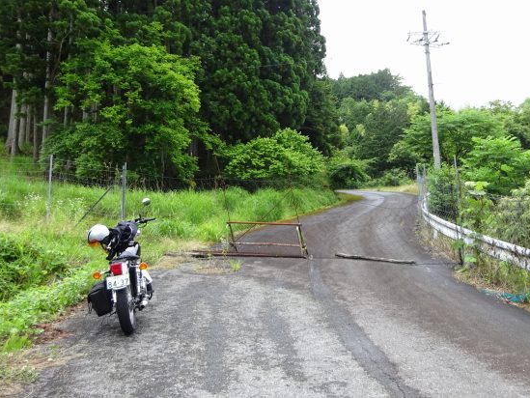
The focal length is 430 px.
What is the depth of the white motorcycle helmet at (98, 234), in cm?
470.7
